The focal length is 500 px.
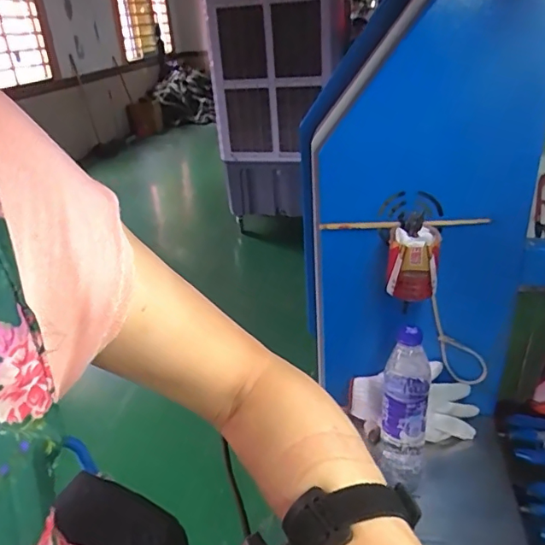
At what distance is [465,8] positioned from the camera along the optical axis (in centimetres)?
57.4

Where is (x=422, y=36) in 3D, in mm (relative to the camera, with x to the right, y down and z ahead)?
(219, -345, 727)

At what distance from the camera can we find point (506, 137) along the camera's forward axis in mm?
780

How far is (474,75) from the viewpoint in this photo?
0.704 meters

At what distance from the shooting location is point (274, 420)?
0.318 metres

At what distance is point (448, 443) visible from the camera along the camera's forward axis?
779 mm

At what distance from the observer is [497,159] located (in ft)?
2.720

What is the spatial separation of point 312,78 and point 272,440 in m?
2.717

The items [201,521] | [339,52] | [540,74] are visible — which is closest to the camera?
[540,74]

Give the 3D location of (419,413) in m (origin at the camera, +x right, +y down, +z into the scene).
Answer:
(0.201, 0.194, 0.682)

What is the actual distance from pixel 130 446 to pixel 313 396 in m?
1.262

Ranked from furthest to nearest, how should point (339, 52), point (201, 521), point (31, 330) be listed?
1. point (339, 52)
2. point (201, 521)
3. point (31, 330)

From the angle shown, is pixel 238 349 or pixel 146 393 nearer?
pixel 238 349

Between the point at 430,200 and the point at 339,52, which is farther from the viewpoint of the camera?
the point at 339,52

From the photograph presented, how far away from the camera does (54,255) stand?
0.232 m

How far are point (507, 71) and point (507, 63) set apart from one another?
0.053 ft

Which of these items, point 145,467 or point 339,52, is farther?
point 339,52

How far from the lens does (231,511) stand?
1370mm

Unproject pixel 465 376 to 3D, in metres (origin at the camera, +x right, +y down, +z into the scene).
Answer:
(0.300, 0.162, 0.776)

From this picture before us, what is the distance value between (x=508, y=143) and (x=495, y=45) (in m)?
0.203

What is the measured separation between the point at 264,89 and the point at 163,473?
6.946 feet

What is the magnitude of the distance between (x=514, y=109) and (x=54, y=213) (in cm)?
70.6

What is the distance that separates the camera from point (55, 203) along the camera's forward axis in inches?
9.12
